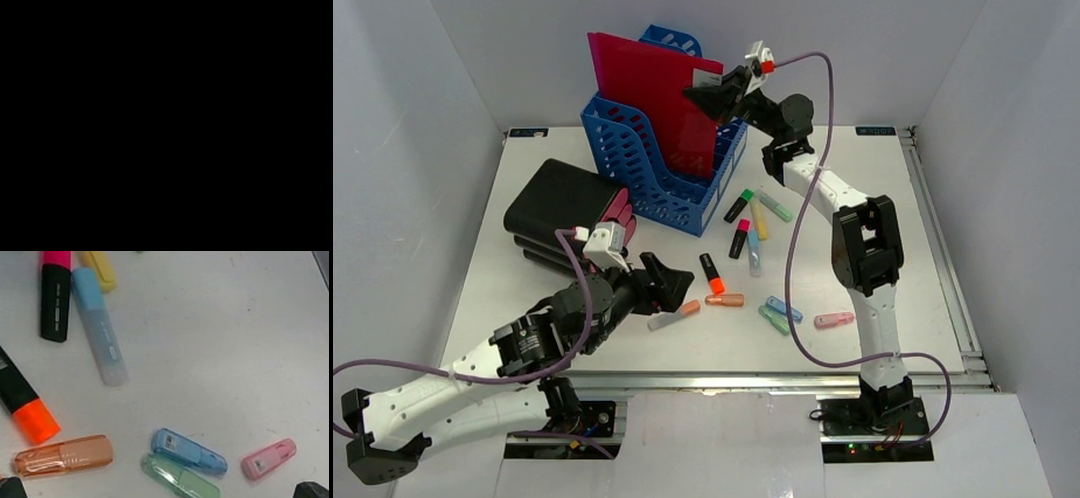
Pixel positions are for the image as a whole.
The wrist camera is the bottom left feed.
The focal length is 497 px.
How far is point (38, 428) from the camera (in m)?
0.400
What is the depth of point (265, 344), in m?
0.618
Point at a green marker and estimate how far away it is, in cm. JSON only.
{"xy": [180, 483], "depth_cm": 46.5}
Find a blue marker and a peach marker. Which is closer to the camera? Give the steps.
Blue marker: at (187, 451), depth ≈ 47.8 cm
Peach marker: at (61, 456), depth ≈ 40.4 cm
Depths: 40.4 < 47.8
Closer: peach marker
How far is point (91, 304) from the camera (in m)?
0.469
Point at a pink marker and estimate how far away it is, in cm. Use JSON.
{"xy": [269, 456], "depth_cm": 53.9}
